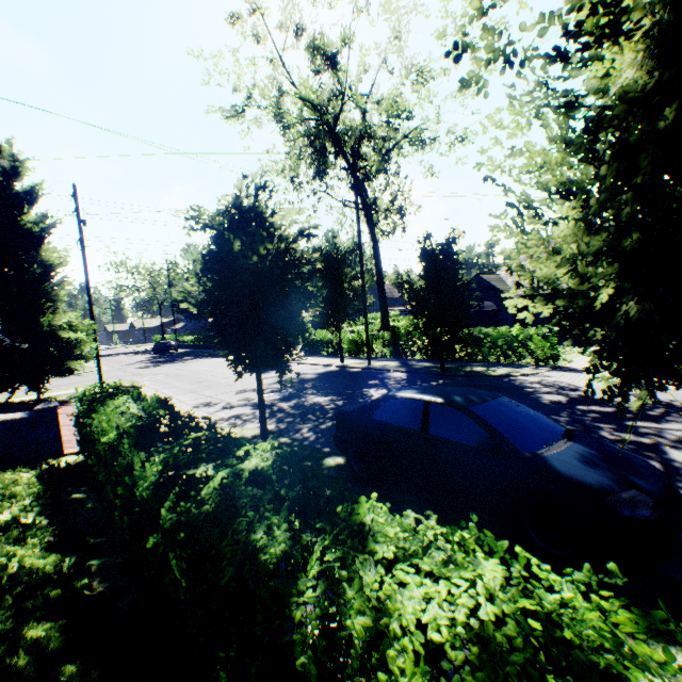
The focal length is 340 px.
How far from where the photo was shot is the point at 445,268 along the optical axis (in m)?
14.8

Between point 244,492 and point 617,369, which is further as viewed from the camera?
point 617,369

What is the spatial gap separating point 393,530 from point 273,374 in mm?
18302

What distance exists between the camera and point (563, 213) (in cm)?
202

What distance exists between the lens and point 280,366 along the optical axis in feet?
29.6

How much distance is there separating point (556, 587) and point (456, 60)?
3.37 metres

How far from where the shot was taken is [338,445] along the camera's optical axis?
6.63m

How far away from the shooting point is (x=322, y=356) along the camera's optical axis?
26.1 metres

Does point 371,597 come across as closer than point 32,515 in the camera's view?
Yes

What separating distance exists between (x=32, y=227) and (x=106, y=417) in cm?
1554

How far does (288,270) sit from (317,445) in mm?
4052

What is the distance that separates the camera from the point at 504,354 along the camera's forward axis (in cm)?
1636

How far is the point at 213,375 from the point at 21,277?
10244mm

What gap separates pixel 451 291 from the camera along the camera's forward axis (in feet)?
49.4

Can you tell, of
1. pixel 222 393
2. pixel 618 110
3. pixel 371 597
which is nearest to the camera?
pixel 371 597

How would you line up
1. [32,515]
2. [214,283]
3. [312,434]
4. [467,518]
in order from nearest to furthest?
1. [467,518]
2. [32,515]
3. [214,283]
4. [312,434]

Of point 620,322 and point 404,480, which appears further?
point 404,480

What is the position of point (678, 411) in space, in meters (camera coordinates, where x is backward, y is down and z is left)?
(-8.40, 1.75, -8.31)

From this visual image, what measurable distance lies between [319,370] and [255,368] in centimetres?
1159

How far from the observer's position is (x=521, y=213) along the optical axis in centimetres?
294

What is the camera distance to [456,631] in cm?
134

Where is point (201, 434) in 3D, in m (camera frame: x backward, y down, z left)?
(-3.59, 0.98, 1.46)

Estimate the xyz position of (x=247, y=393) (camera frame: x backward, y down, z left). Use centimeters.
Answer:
(-1492, 231, 408)
